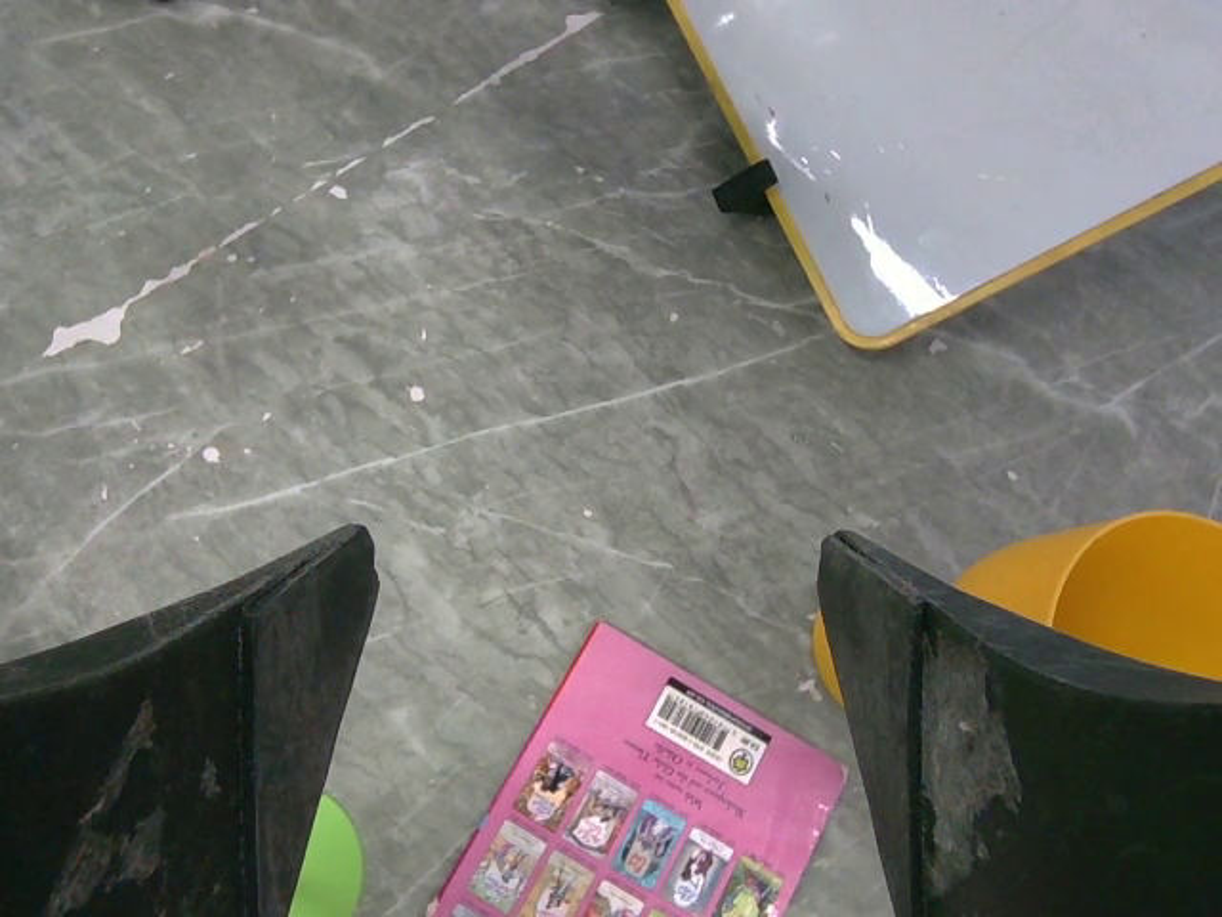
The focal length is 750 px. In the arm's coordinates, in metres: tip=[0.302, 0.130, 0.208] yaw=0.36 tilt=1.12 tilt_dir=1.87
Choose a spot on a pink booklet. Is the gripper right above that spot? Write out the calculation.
Pink booklet: pixel (652, 797)
Spot straight below the gripper: (568, 589)
Gap right in the image ~ 0.037 m
Gap up in the image ~ -0.088 m
Image right, in the arm's axes = (cos(yaw), sin(yaw)) = (cos(0.36), sin(0.36)) = (0.936, 0.352)
Image up, in the arm's axes = (-sin(yaw), cos(yaw)) = (-0.352, 0.936)
Move = gap right * image right + gap up * image up = 0.037 * (0.936, 0.352) + (-0.088) * (-0.352, 0.936) = (0.066, -0.069) m
Target = tip + move = (0.302, 0.130) + (0.066, -0.069) = (0.368, 0.061) m
Length of the move = sqrt(0.066**2 + (-0.069)**2) = 0.095 m
Lined up (within 0.02 m)? 0.095 >= 0.02, so no
